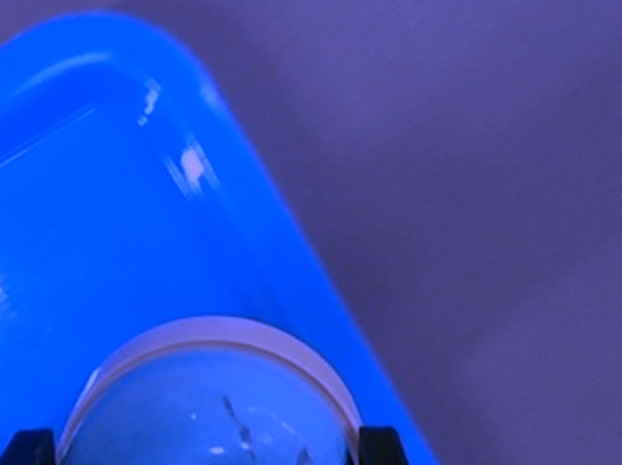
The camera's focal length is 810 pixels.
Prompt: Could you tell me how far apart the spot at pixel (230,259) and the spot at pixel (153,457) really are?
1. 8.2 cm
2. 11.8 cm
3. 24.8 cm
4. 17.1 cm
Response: 2

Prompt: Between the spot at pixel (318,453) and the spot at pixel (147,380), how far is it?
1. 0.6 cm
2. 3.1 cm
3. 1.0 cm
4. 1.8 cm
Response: 2

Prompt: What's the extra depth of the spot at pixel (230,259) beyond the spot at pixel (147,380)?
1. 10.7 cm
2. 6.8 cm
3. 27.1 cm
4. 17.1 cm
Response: 1

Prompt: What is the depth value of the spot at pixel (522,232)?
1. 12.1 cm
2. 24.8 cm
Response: 2

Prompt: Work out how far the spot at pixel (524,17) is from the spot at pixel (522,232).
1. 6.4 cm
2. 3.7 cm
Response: 1

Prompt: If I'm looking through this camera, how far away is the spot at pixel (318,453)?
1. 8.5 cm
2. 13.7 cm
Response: 2

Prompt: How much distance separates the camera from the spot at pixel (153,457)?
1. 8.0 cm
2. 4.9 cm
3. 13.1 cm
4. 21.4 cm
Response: 3

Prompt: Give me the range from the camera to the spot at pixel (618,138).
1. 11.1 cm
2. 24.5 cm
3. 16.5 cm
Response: 2

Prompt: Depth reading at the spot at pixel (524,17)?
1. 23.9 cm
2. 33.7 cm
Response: 1

